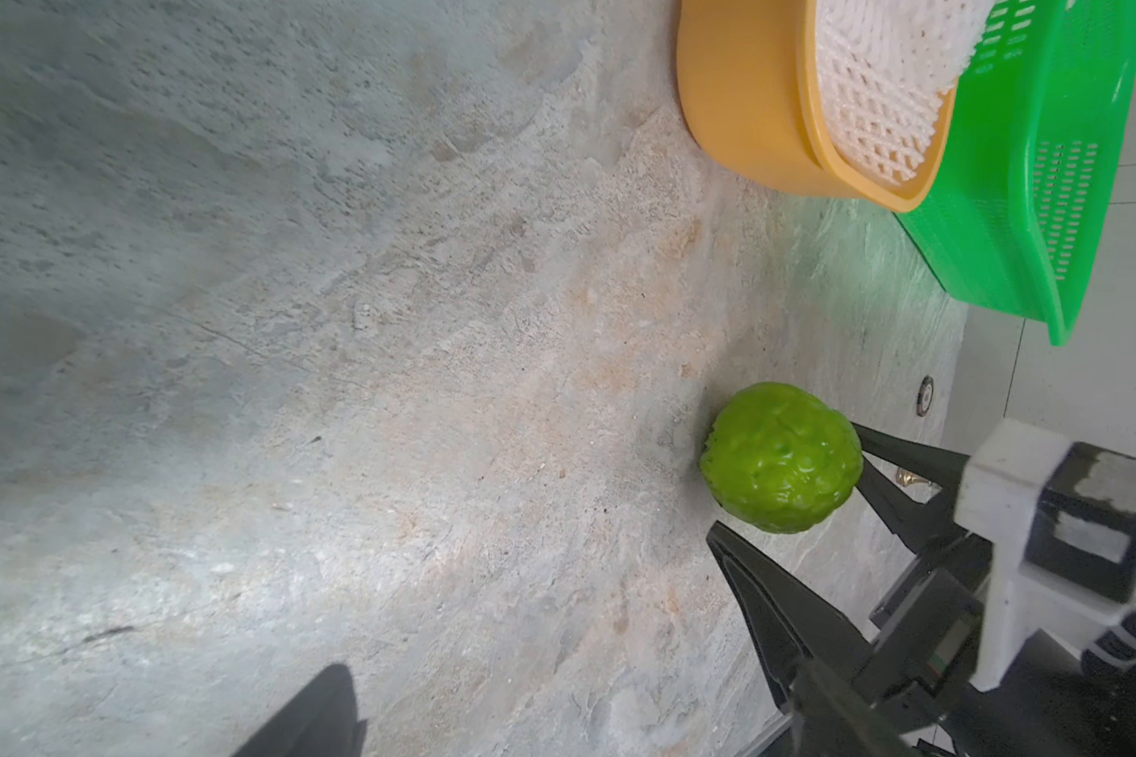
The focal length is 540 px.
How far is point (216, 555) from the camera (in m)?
0.141
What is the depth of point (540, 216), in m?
0.193
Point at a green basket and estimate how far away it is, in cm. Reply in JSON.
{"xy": [1007, 218], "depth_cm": 31.0}
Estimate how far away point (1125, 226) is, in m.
0.569
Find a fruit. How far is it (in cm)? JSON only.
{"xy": [781, 463], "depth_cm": 24.9}
